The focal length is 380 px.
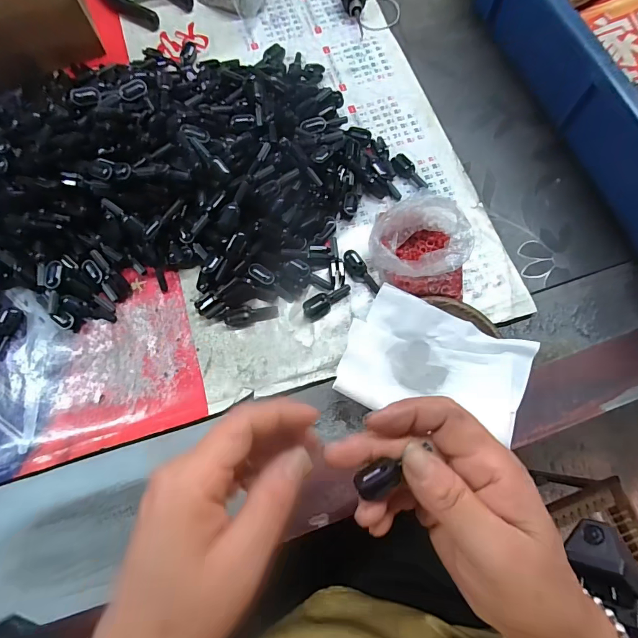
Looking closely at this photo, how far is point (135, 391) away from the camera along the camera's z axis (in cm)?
29.8

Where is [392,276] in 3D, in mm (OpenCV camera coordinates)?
(59, -34, 308)

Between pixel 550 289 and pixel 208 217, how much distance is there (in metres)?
0.291

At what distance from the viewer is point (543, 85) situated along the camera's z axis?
0.368m

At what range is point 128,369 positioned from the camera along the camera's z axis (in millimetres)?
304

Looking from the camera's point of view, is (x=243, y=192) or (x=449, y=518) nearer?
(x=449, y=518)

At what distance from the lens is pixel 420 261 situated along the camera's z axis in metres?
0.309

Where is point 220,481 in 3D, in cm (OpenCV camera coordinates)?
(-4.4, 7.2, 17.0)

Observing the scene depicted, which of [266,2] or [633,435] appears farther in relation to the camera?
[633,435]

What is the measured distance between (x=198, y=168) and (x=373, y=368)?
0.671ft

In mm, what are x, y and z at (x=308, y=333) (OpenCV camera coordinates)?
(-8, 12, 312)

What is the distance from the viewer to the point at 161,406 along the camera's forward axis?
0.962 feet

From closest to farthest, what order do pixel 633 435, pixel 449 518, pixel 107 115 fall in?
pixel 449 518, pixel 107 115, pixel 633 435

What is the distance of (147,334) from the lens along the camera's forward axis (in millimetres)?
312

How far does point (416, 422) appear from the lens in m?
0.197

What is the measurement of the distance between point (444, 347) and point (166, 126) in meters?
0.289

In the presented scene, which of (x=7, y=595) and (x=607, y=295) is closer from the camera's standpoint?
(x=7, y=595)

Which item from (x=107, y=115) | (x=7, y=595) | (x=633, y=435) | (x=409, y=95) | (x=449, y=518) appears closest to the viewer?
(x=449, y=518)

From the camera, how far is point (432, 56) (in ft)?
1.345

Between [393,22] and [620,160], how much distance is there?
11.02 inches

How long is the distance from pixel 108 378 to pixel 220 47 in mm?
356

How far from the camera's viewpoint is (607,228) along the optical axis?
33.8cm

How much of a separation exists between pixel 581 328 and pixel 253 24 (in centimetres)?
44.9
